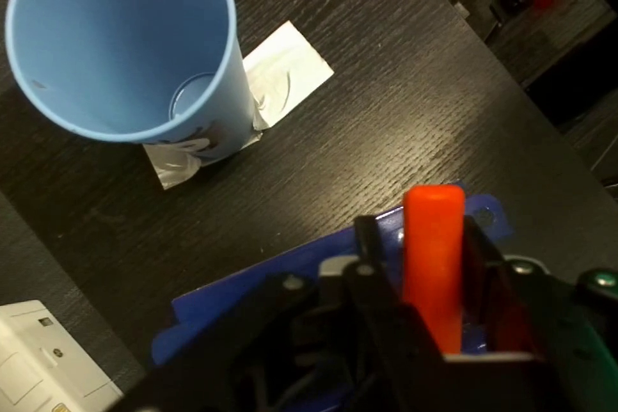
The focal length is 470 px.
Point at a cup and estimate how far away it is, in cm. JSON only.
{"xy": [128, 64], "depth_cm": 26.3}
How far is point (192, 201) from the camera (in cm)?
32.9
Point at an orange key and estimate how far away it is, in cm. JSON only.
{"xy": [435, 202], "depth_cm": 15.2}
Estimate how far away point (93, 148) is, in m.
0.330
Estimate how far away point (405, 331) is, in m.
0.096
